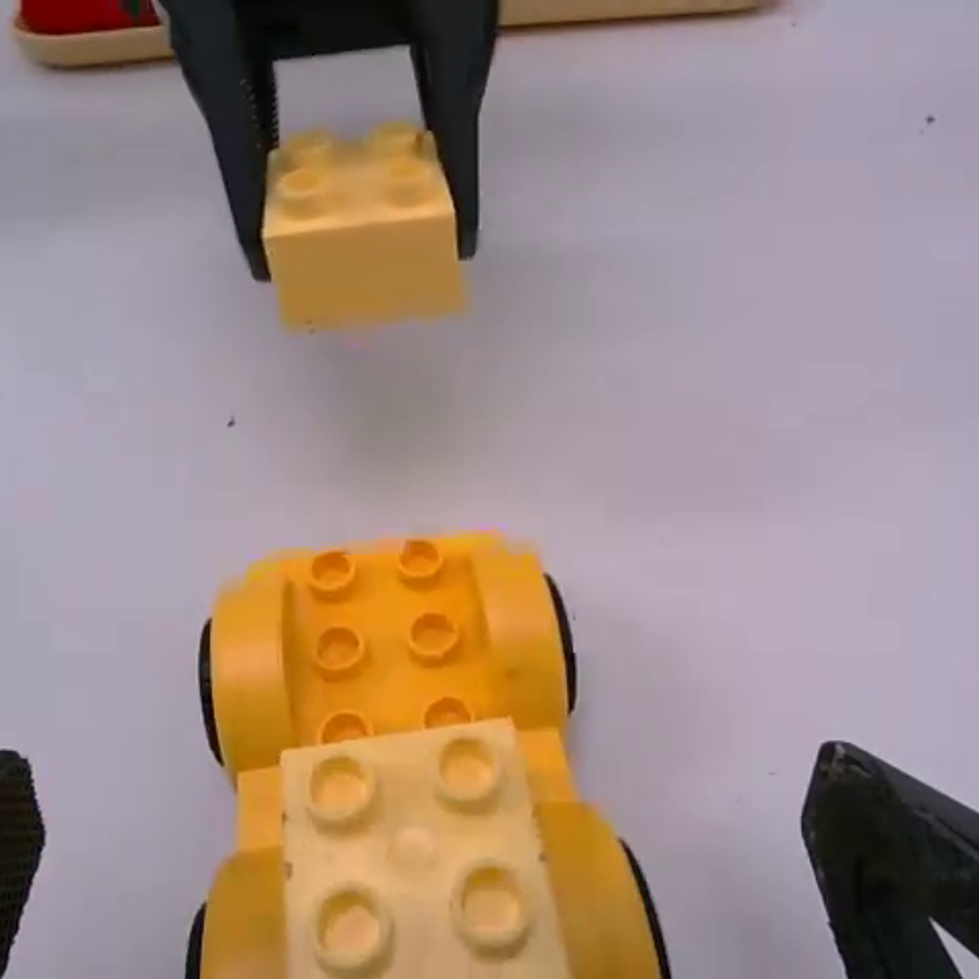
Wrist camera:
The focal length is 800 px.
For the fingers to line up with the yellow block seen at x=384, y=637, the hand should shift 0.6 cm to the left.
